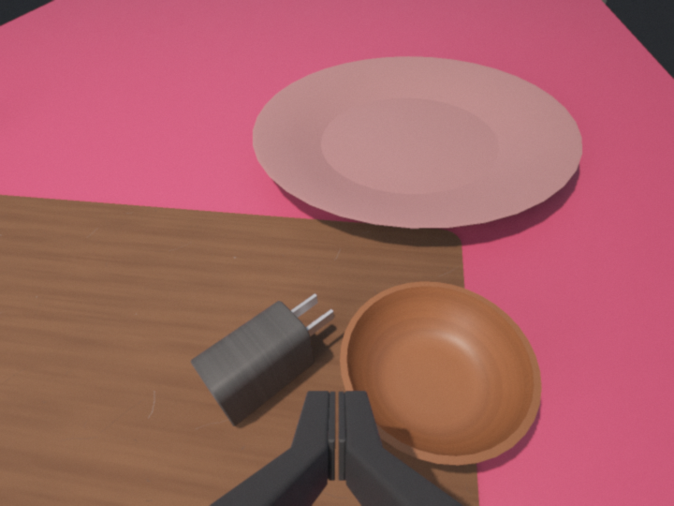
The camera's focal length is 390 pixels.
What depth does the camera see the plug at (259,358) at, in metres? 0.165
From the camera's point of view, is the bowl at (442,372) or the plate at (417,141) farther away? plate
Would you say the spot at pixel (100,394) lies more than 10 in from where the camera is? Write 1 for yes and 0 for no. 0
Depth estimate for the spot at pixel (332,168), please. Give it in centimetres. 30.7
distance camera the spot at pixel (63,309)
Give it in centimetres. 23.1
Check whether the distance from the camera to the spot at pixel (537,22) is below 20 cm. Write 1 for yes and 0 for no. 0
